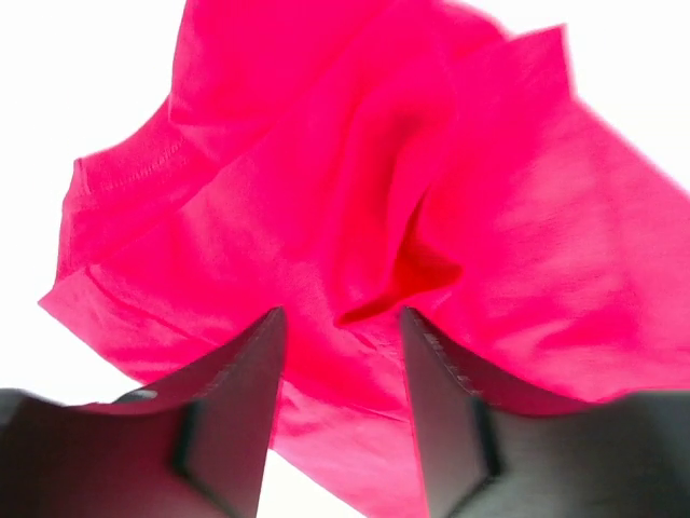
The 3D distance between the spot at pixel <452, 68> and the spot at pixel <567, 189> comes to seven centimetres.
The distance from the camera to the spot at pixel <119, 321> is twenty-two centimetres.
Of the spot at pixel <288, 62> and the spot at pixel <73, 330>, the one sitting further away is the spot at pixel <73, 330>.
The spot at pixel <432, 372> has a depth from the camera of ten centimetres.
From the look of it, the spot at pixel <452, 68> is seventeen centimetres from the camera.
The spot at pixel <567, 189> sits eighteen centimetres from the camera.
From where the picture was taken, the spot at pixel <70, 44> is about twenty centimetres away.
